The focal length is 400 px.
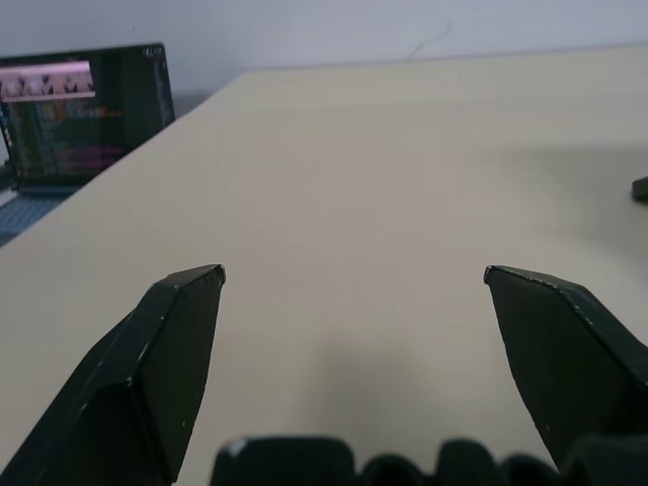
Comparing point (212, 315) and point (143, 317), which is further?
point (212, 315)

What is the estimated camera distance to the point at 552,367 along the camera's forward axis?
75 millimetres

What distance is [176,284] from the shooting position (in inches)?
3.06

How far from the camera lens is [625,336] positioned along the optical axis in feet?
0.214

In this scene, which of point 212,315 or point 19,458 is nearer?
point 19,458

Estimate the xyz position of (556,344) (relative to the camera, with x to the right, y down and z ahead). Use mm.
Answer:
(44, 19, 74)

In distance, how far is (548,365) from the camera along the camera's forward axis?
3.02 inches

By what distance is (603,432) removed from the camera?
0.209ft

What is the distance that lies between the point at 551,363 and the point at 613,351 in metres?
0.015

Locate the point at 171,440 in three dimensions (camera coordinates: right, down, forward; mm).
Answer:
(-26, 34, 68)

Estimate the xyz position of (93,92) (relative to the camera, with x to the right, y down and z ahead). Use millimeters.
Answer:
(-436, -289, 751)

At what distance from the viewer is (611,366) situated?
0.204 ft

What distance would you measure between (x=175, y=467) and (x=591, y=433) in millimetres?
71

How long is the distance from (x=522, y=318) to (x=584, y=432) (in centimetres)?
2.5

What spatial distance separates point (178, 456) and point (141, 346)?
23 mm

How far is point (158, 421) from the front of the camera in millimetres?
64

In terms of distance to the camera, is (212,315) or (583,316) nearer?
(583,316)

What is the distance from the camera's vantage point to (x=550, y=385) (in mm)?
76

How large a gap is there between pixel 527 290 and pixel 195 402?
7.3cm

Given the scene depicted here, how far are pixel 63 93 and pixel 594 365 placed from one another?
94.6 centimetres

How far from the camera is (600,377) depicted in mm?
64
